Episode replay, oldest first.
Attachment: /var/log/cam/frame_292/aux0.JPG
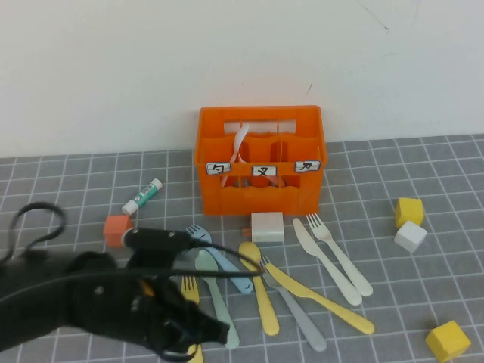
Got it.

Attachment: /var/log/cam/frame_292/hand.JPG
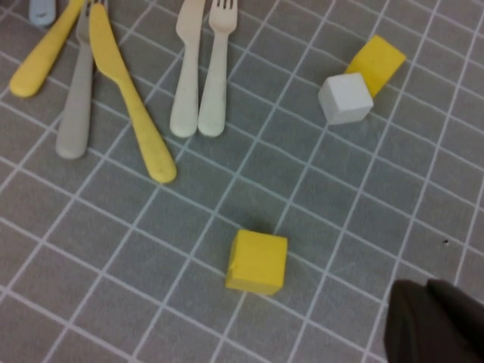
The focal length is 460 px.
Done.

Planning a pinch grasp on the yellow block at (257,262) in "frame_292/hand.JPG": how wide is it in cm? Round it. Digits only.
4
